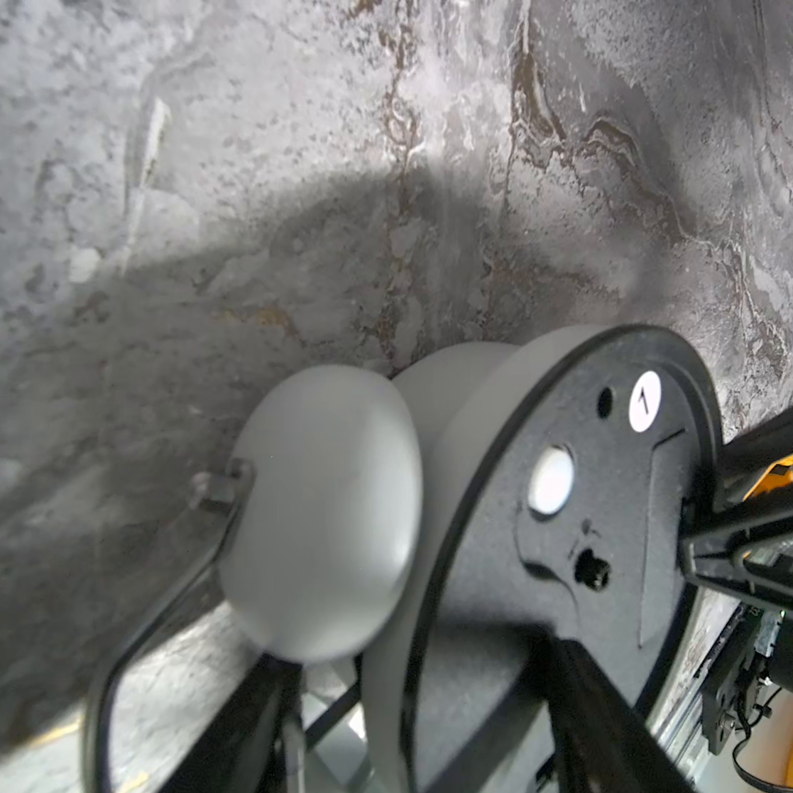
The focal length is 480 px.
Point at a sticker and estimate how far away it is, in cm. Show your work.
Location: (644, 400)
Opposite edges: (635, 431), (654, 372)
Span in the image = √((654 − 635)² + (431 − 372)²) = 62 px
Physical span ≈ 1.3 cm
Distance from the camera = focal length × physical span / span in the image = 480 × 1.3 / 62 = 10.1 cm
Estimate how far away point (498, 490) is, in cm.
7.6
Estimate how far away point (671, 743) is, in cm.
30.5
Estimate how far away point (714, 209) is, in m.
0.207
